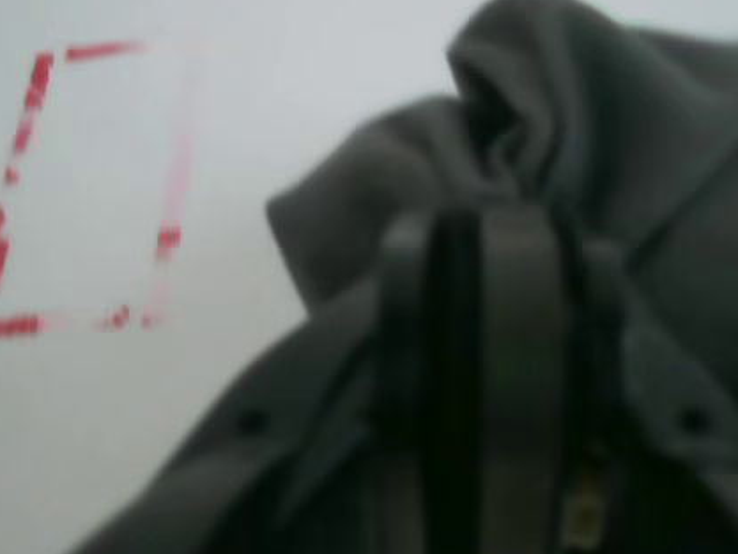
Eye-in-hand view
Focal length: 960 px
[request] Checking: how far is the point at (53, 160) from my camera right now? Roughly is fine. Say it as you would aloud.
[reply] forty-five centimetres
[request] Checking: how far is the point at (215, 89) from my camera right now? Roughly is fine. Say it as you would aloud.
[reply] forty-four centimetres
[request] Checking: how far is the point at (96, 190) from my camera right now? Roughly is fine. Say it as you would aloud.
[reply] forty-three centimetres
